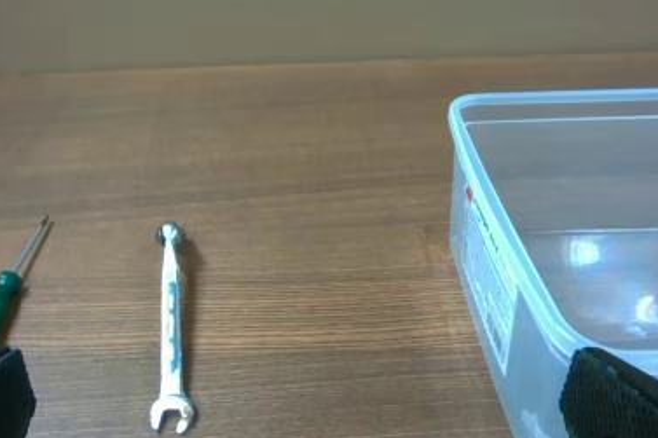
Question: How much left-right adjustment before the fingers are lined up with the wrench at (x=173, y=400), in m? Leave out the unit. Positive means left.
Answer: +0.061

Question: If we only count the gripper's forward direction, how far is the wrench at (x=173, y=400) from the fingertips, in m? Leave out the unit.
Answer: 0.124

